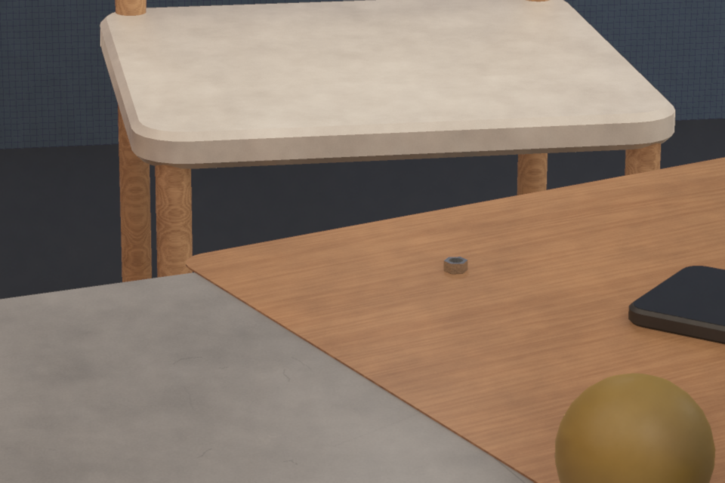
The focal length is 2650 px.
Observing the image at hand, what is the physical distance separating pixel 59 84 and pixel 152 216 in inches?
13.69

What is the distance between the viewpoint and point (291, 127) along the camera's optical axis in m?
2.07

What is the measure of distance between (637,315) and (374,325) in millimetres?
113

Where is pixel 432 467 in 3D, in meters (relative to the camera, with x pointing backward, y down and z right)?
(-1.003, 0.085, 0.026)

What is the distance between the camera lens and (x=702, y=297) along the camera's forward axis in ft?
3.79

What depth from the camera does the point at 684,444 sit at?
919mm

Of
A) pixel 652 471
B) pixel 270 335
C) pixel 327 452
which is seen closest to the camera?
pixel 652 471

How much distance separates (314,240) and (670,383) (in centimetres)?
34.5

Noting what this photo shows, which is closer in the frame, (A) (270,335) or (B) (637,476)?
(B) (637,476)

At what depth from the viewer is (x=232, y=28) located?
2368 mm

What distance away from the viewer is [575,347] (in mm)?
1121

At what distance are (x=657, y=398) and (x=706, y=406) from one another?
14.1 cm

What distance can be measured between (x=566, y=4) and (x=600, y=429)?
5.145ft

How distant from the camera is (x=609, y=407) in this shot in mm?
923

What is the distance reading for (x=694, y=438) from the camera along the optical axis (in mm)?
922

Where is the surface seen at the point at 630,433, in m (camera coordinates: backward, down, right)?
(-0.916, 0.066, 0.092)

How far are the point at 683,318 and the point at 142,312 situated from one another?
23.5 cm

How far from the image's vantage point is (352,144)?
2076 mm

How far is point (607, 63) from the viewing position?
2.26 meters

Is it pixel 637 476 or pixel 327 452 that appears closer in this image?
pixel 637 476

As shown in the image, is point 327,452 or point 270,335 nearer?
point 327,452

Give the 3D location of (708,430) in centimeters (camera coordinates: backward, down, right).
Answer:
(-93.2, 6.6, 12.1)

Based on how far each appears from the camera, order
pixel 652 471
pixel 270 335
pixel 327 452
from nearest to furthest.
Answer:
pixel 652 471 < pixel 327 452 < pixel 270 335
